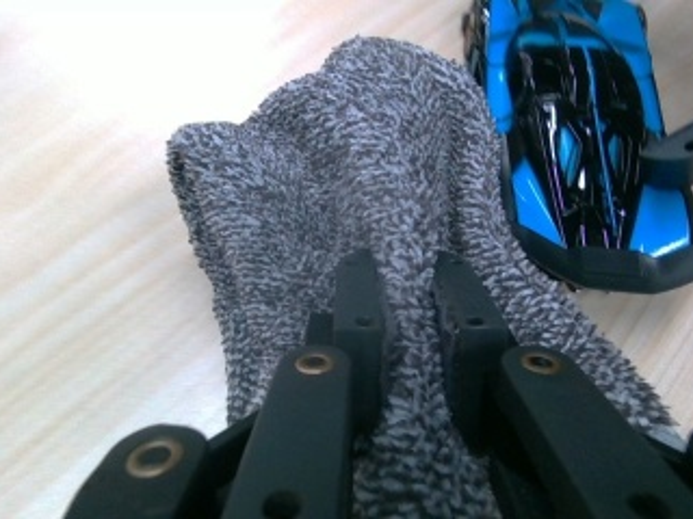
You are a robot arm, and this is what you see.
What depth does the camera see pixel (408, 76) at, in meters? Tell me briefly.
Measured from the camera, pixel (408, 76) is 0.101 m away.
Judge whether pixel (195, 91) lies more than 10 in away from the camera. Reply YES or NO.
NO
